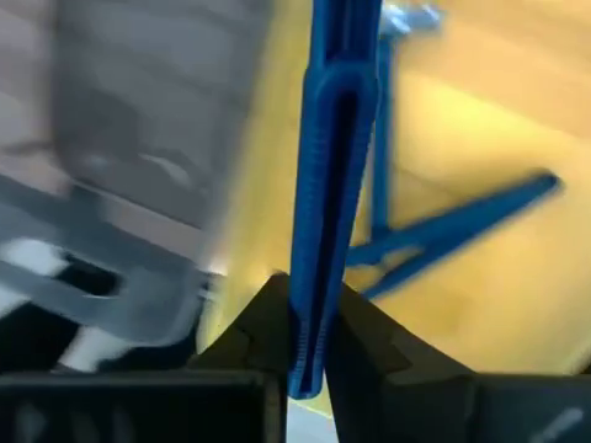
Q: What distance is the yellow container near 489,112 from the camera at?
A: 17.4 centimeters
Q: Which one is more in the foreground, the blue razor near 331,148 or the spot at pixel 509,65?
A: The blue razor near 331,148
Q: Tell me the distance between the camera and the spot at pixel 419,145.
A: 18.5 centimeters
Q: Camera-to-spot at pixel 131,318 range?
A: 16.7 centimeters
Q: So how far away from us is the spot at pixel 272,42 in this picture?
A: 17.7 centimeters
